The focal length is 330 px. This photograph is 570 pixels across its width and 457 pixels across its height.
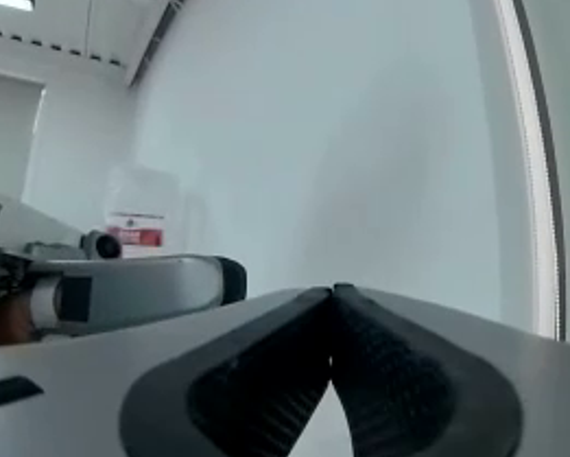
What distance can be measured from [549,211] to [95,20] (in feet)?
11.276

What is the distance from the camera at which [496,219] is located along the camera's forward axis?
0.309m

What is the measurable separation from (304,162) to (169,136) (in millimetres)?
1212

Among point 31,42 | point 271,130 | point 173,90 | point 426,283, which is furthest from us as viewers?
point 31,42

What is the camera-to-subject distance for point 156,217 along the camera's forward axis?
1.073m

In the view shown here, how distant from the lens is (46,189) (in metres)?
3.089

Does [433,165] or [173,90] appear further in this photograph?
[173,90]

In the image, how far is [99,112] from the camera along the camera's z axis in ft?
10.753

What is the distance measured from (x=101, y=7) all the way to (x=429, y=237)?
122.34 inches

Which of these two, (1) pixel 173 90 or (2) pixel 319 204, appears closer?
(2) pixel 319 204

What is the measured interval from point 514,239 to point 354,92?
331 millimetres

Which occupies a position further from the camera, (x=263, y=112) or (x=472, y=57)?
(x=263, y=112)

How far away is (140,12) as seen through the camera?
7.519 ft

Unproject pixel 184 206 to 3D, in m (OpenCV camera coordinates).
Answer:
(-0.380, -0.072, 1.263)

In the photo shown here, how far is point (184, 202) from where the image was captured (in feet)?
4.179

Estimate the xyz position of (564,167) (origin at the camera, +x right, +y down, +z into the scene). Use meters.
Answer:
(0.386, -0.060, 0.360)

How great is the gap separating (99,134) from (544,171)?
3.861 metres

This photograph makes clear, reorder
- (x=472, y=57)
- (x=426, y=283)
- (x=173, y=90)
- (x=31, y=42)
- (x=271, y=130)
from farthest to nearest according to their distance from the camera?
(x=31, y=42)
(x=173, y=90)
(x=271, y=130)
(x=426, y=283)
(x=472, y=57)

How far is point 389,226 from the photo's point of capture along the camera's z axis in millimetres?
442

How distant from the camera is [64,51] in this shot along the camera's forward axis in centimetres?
298.0

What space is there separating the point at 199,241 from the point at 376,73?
0.815 meters

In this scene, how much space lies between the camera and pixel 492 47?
33.1cm

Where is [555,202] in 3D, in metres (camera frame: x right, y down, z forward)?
(0.373, -0.013, 0.376)
